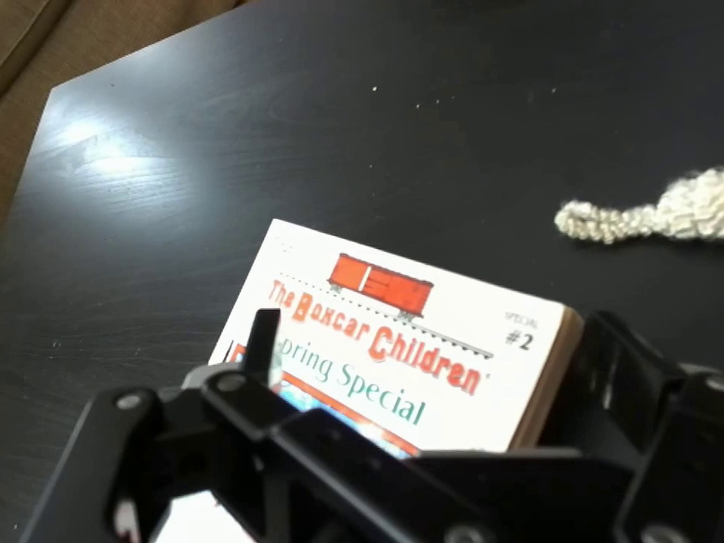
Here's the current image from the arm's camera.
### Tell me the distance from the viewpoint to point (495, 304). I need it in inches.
Approximately 6.8 inches.

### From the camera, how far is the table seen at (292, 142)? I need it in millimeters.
Approximately 313 millimeters.

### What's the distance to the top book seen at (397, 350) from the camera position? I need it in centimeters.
Approximately 18.8 centimeters.

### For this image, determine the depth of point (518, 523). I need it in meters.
Approximately 0.084 meters.

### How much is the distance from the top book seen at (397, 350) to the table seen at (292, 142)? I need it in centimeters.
Approximately 16.8 centimeters.

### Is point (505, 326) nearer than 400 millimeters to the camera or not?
Yes.

